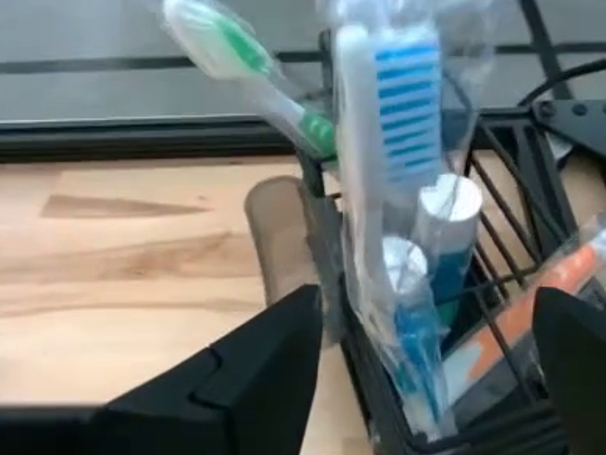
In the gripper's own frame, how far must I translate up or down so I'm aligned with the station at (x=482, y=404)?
Down by 2.3 inches
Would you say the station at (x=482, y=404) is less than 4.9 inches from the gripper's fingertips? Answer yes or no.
Yes
